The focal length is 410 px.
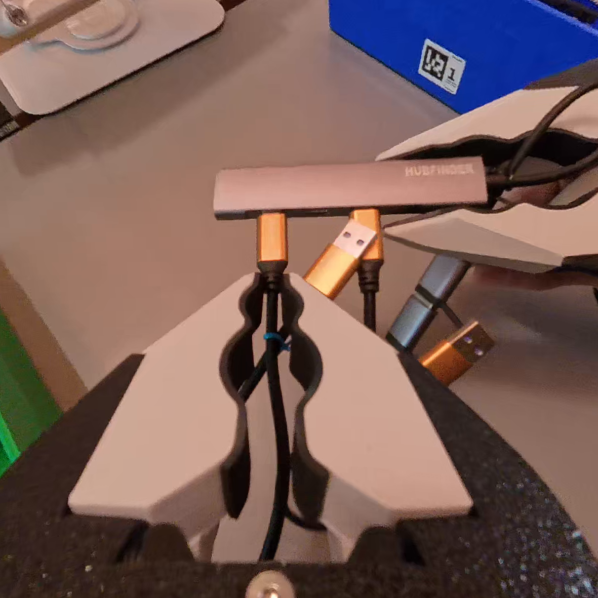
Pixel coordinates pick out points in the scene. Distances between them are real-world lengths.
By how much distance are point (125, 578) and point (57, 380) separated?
0.27 metres

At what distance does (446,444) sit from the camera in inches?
2.96

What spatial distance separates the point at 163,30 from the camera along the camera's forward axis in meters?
0.42

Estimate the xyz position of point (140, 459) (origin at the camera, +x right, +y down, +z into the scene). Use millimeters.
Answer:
(-28, 28, 68)

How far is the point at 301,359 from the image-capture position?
0.342ft

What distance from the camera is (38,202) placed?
1.094ft

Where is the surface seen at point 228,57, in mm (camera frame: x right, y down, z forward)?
(-72, -234, 407)

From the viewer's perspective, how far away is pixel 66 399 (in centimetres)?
26.4

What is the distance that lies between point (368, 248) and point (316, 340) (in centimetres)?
6.5

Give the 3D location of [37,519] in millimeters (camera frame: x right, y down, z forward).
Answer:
(-40, 34, 58)

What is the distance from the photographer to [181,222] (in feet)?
1.07

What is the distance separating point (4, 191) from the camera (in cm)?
33.9

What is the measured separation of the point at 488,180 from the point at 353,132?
0.23m

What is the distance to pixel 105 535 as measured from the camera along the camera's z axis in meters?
0.06

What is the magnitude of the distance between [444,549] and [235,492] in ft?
0.11

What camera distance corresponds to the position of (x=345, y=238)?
0.15 meters
